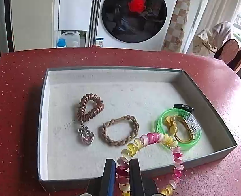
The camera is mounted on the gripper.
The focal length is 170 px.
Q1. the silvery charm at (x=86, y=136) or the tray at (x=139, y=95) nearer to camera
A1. Between the silvery charm at (x=86, y=136) and the tray at (x=139, y=95), the lens is nearest to the silvery charm.

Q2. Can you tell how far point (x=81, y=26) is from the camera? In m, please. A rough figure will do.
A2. The camera sees point (x=81, y=26) at a depth of 1.25 m.

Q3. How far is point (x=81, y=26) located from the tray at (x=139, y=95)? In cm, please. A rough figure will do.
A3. The real-world distance between point (x=81, y=26) and the tray at (x=139, y=95) is approximately 112 cm.

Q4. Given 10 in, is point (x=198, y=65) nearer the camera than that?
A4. no

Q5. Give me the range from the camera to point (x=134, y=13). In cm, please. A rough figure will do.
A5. Point (x=134, y=13) sits 121 cm from the camera.

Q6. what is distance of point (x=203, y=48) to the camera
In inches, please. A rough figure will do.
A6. The estimated depth of point (x=203, y=48) from the camera is 42 in.

